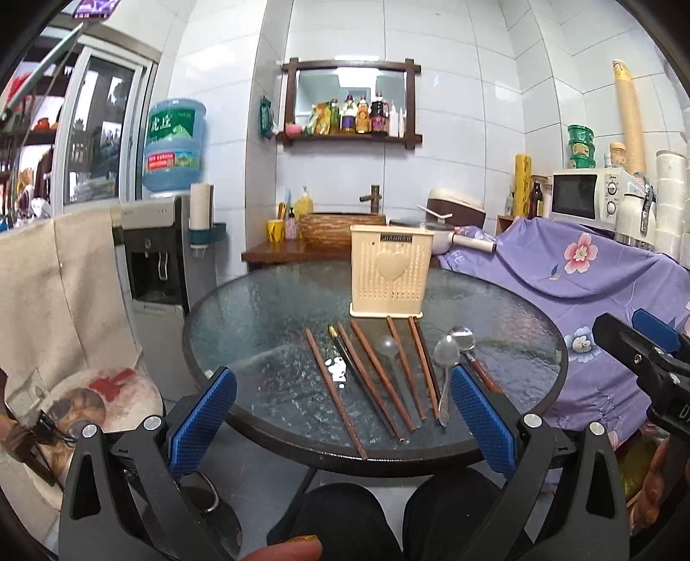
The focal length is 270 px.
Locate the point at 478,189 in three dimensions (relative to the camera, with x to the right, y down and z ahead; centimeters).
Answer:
(75.9, -57.5, 129.1)

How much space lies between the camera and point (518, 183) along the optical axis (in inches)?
43.65

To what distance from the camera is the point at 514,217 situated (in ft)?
3.870

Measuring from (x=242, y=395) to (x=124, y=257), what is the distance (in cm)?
100.5

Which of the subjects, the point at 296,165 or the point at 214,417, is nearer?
the point at 214,417

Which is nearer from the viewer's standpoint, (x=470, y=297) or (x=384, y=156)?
(x=470, y=297)

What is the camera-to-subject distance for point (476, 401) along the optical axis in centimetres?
8.2

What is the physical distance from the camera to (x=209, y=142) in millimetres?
924

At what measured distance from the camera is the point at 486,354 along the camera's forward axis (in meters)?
0.350

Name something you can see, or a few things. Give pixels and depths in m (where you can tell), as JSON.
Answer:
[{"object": "clear plastic spoon", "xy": [385, 345]}, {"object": "cloth-covered chair", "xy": [65, 310]}, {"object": "steel spoon", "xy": [445, 358], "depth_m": 0.328}, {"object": "microwave", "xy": [582, 196]}, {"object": "water dispenser", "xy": [155, 267]}, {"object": "round glass table", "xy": [259, 319]}]

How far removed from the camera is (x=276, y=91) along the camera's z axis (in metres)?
1.111

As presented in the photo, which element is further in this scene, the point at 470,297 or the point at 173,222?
the point at 173,222

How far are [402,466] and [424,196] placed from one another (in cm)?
138.0

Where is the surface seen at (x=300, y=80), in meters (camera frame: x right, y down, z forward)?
(-0.254, -1.202, 1.151)

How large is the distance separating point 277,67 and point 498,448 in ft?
5.457

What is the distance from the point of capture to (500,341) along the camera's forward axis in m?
0.384

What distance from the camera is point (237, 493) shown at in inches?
26.89

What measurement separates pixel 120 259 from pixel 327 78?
54.90 inches
